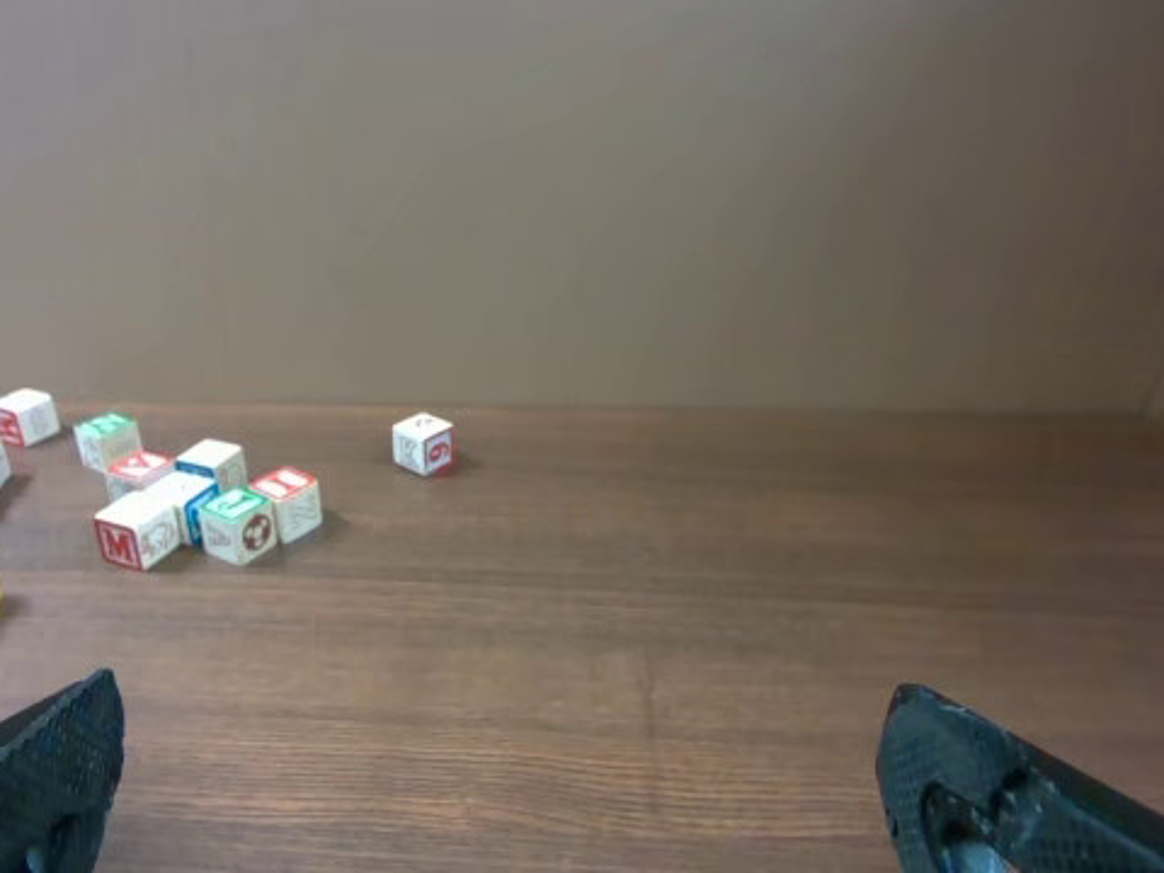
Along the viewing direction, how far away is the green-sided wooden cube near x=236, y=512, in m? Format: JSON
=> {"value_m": 0.429}
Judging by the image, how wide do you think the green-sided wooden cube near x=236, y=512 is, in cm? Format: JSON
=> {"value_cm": 3.9}
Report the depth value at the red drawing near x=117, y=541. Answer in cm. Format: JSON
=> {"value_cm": 42.8}
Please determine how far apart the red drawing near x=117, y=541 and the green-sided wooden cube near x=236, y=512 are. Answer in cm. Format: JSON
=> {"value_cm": 6.7}
